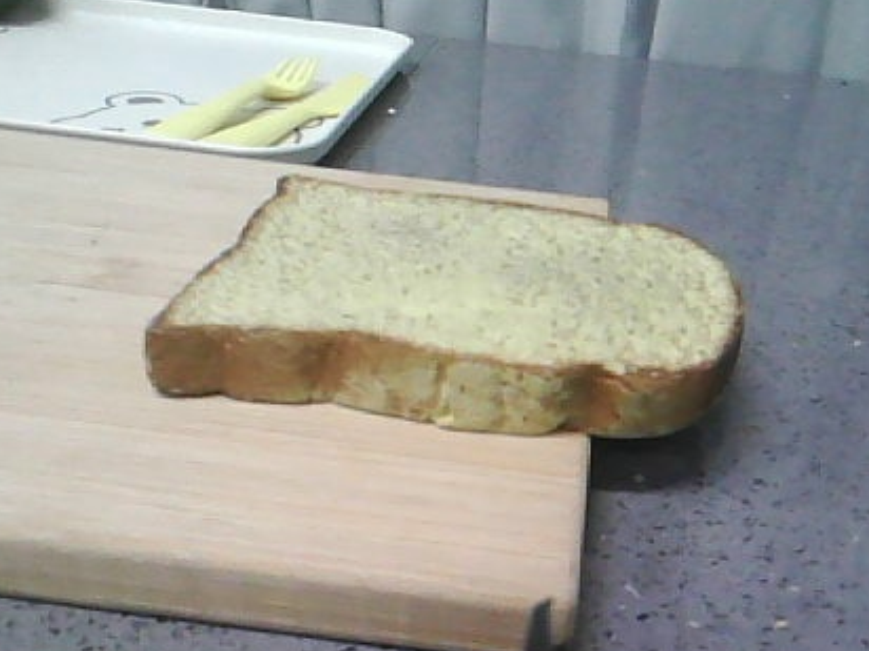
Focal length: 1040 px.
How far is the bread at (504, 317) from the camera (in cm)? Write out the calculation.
Real size ≈ 14.0 cm
Endpoints: (193, 281), (736, 344)
Size in pixels = √((736 − 193)² + (344 − 281)²) = 547 px
Depth = focal length × real size ÷ size in pixels = 1040 × 14.0 ÷ 547 = 26.6 cm
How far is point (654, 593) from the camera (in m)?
0.231
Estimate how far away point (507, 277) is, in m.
0.290
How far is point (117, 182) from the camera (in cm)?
37.5
